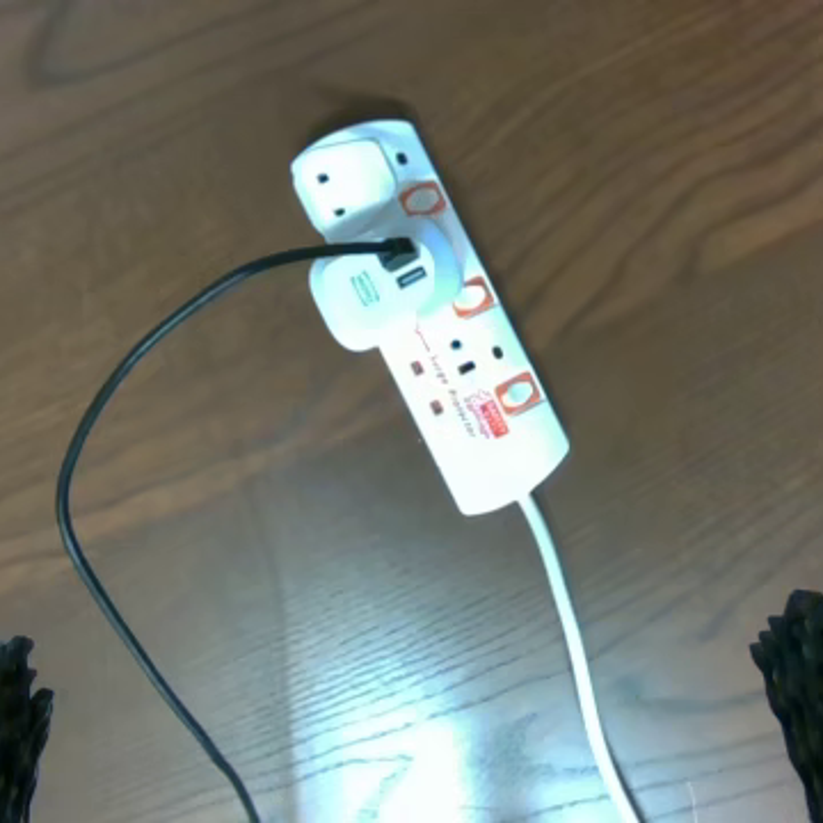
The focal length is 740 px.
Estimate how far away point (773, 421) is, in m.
0.384
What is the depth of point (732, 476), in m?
0.387
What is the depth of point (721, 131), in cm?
37.8
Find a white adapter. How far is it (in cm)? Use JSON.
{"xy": [412, 307], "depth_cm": 34.2}
